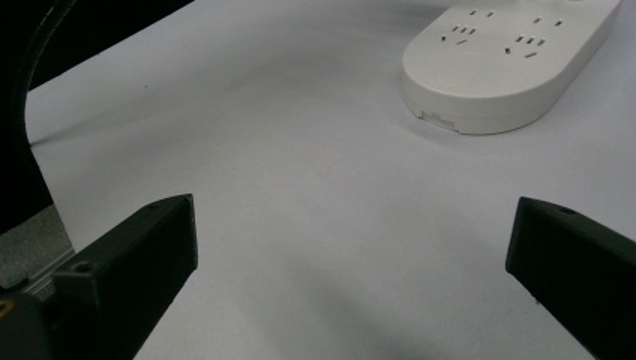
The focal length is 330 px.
Between pixel <219, 155> and pixel <215, 42>, the one that comes first in depth is pixel <219, 155>.
The picture puts pixel <441, 222> at a depth of 0.175 m.
Of pixel <60, 138> and pixel <470, 65>, the one farther from the camera is pixel <60, 138>.
